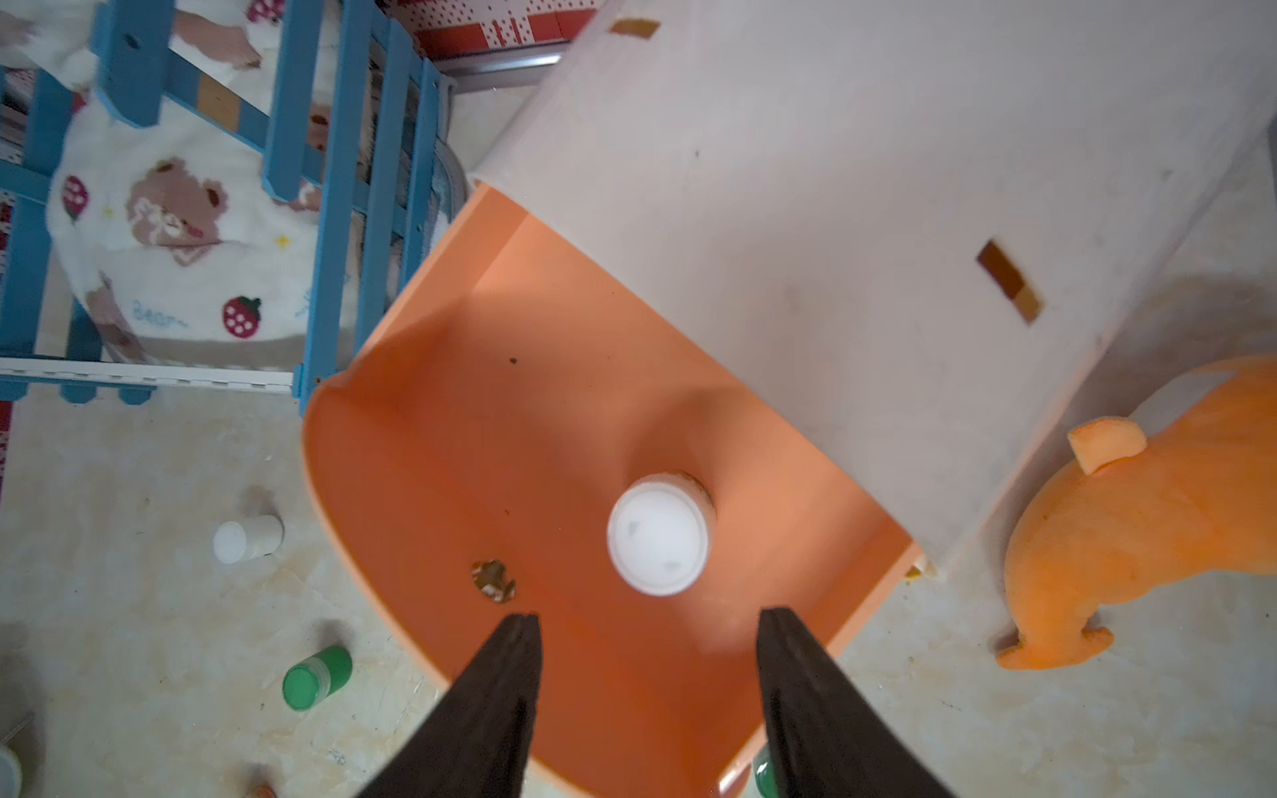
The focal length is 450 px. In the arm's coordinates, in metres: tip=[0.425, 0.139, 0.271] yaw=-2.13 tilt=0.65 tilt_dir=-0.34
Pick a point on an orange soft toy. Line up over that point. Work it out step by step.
Orange soft toy: at (1154, 511)
Going straight down, the gripper lands at: (669, 594)
Gap right in the picture ≈ 0.248 m
Gap up in the picture ≈ 0.017 m
Picture right, in the arm's axes = (cos(yaw), sin(yaw)) = (cos(-2.13), sin(-2.13)) = (-0.531, -0.848)
Picture up, in the arm's axes = (-sin(yaw), cos(yaw)) = (0.848, -0.531)
Move = gap right × picture right + gap up × picture up = 0.248 × (-0.531, -0.848) + 0.017 × (0.848, -0.531) = (-0.117, -0.219) m
Target = tip + move = (0.425, 0.139) + (-0.117, -0.219) = (0.308, -0.080) m
Distance to move = √((-0.117)² + (-0.219)²) = 0.248 m
Already lined up (within 0.02 m)? 0.248 ≥ 0.02, so no
